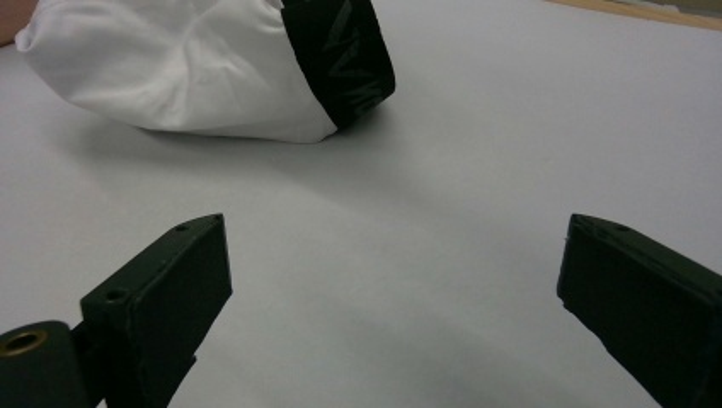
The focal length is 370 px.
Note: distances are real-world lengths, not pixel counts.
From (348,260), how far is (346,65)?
0.310ft

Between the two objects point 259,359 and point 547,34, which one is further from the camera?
point 547,34

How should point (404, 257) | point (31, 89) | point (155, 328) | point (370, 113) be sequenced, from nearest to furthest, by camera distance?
point (155, 328)
point (404, 257)
point (370, 113)
point (31, 89)

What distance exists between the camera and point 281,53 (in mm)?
175

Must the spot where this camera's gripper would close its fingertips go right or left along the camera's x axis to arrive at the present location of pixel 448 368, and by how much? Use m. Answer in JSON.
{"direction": "right", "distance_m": 0.021}

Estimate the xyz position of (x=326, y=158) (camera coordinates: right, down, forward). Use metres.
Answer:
(-0.018, -0.024, 0.198)

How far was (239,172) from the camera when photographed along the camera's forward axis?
193mm

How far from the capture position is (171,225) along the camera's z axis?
169 millimetres

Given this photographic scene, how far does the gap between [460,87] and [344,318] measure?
175 mm

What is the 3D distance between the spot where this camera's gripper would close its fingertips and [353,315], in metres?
0.044

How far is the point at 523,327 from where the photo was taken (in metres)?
0.131

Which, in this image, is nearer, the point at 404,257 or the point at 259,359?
the point at 259,359

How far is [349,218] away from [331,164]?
0.039 meters

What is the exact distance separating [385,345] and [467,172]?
0.099 meters

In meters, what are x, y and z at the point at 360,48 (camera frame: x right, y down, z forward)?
(0.000, -0.074, 0.176)

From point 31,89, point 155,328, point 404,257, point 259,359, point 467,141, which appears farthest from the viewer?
point 31,89

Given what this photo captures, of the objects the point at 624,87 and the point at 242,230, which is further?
the point at 624,87

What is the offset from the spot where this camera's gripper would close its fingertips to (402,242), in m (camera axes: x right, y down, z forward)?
(0.009, 0.010, 0.047)

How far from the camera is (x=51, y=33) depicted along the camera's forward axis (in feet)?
0.619

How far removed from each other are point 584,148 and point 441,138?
0.248ft

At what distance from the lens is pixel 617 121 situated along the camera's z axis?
0.211 m

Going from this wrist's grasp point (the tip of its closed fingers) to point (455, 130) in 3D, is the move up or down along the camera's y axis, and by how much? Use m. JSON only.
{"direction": "up", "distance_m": 0.049}

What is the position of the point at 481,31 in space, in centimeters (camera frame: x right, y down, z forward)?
(9.8, -14.0, 30.0)

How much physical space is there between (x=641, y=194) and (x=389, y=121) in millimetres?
132

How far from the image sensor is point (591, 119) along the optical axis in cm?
21.4

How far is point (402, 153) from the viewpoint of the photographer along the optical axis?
0.653 ft

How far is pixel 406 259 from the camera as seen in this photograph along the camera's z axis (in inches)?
6.03
